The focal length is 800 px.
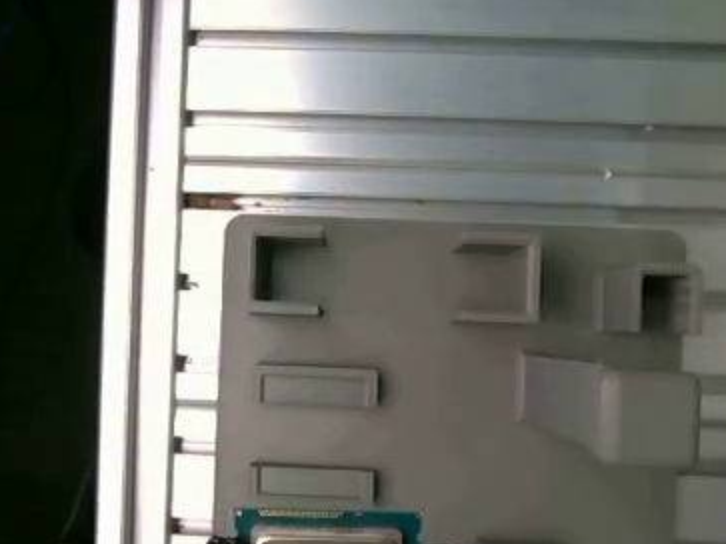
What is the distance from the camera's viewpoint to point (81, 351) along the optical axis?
1199 mm

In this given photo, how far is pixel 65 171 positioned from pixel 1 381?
1.128 feet

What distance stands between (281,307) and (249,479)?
0.089m

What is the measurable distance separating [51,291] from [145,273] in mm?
902

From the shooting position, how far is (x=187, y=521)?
0.377 metres

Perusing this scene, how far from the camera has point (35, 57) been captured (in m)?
1.224

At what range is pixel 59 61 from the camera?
4.023 feet

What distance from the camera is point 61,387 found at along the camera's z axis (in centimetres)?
119.3

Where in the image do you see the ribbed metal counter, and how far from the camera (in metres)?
(463, 31), 0.395 metres

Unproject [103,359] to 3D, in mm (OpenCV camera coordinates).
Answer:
(-127, 42, 377)

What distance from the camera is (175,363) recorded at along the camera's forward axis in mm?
381

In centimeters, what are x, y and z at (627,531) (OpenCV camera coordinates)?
(12.4, 12.2, 37.6)

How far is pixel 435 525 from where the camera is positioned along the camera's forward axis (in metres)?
0.372

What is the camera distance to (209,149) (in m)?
0.387

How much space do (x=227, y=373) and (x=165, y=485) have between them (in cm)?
6.4
